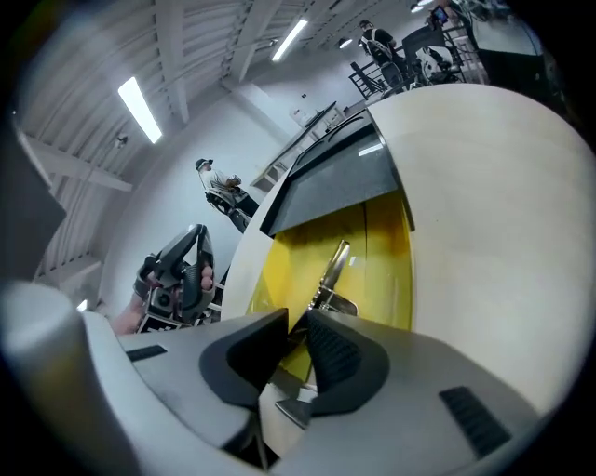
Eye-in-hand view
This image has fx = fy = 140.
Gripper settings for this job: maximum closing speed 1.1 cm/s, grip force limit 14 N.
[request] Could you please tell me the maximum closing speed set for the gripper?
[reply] 1.1 cm/s
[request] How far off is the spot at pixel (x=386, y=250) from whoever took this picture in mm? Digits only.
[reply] 131
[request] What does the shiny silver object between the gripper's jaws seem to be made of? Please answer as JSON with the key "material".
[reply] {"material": "metal"}
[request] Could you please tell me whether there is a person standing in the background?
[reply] Yes, there is.
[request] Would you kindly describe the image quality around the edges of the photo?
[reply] The edges are dark and blurry, with strong fisheye distortion.
